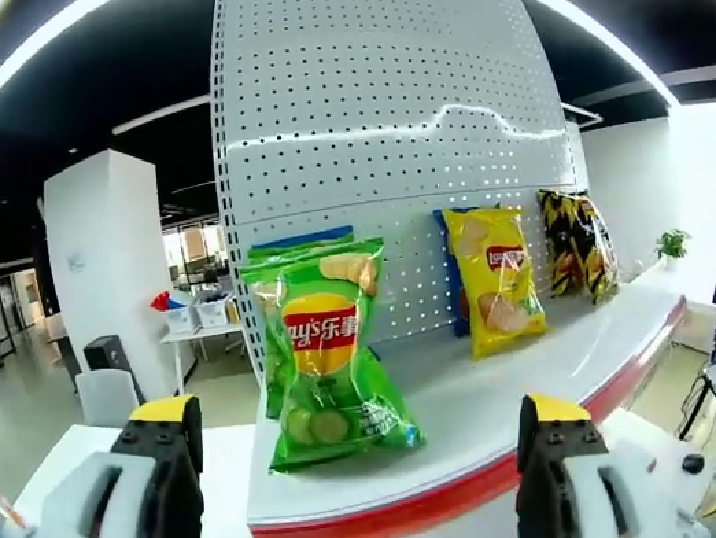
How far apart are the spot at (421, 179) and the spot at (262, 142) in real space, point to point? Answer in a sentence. From the spot at (421, 179) to the spot at (262, 142) it is 24.3 cm.
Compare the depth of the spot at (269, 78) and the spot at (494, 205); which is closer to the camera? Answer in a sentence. Weighing the spot at (269, 78) against the spot at (494, 205) for camera distance, the nearer is the spot at (269, 78).
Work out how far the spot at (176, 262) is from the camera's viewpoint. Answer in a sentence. The depth of the spot at (176, 262) is 450.8 cm.
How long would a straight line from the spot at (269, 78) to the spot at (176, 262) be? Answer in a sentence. From the spot at (269, 78) to the spot at (176, 262) it is 523.3 cm.
